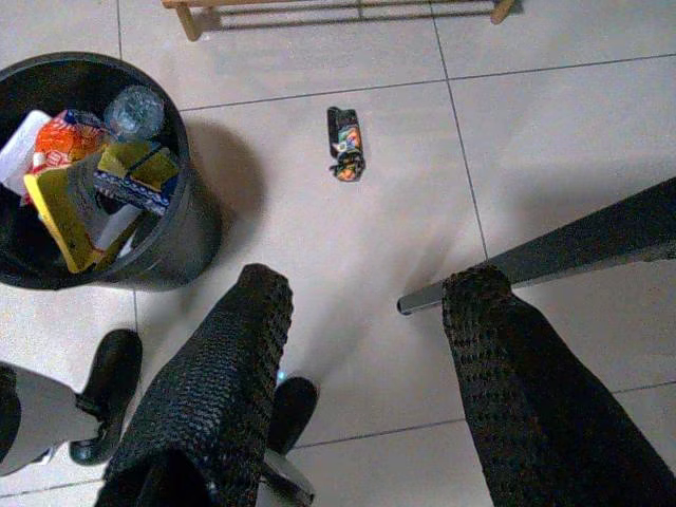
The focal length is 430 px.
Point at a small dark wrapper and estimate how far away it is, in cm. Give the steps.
Location: (345, 142)
Edge pixels: (343, 109), (349, 181)
Apparent size = √((349 - 343)² + (181 - 109)²) = 72 px
Physical size ≈ 12.1 cm
Depth = focal length · physical size / apparent size = 430 · 12.1 / 72 = 72.3 cm
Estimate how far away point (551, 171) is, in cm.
70.1
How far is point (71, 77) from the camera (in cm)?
47.9
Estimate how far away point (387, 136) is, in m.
0.704
